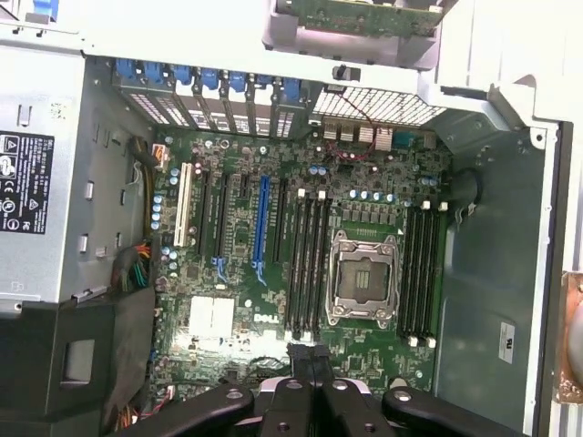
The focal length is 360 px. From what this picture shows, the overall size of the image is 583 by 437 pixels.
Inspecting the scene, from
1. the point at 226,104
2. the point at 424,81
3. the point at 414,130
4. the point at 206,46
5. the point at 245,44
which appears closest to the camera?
the point at 206,46

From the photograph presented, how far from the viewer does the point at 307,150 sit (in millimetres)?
392

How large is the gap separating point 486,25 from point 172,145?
0.402 meters

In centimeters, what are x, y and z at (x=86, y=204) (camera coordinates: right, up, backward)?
(-14.7, 1.3, -25.5)

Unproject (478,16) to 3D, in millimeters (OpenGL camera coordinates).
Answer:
(230, 252, -433)

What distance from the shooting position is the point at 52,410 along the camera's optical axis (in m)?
0.230

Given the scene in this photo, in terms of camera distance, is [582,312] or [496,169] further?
[582,312]

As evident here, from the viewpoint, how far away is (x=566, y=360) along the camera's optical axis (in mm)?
425

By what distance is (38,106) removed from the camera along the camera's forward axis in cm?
23.0

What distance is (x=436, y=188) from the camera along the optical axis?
1.314 feet

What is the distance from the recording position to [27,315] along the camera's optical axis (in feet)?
0.739

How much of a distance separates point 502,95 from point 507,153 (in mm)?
67

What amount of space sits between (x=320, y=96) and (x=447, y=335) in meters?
0.280

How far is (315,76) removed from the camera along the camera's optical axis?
24.1 centimetres

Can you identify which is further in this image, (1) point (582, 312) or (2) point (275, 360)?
(1) point (582, 312)

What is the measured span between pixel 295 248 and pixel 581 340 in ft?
1.157

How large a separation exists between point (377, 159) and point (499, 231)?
0.473 ft

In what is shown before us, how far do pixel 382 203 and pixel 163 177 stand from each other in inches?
9.33

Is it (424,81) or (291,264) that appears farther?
(291,264)

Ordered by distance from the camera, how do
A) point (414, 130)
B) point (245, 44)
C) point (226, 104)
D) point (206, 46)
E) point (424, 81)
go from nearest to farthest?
point (206, 46) → point (424, 81) → point (226, 104) → point (414, 130) → point (245, 44)

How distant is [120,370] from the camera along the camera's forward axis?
0.281m

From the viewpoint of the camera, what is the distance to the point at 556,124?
0.255 meters

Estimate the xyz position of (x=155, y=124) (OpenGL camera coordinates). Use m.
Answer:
(-0.142, 0.104, -0.376)
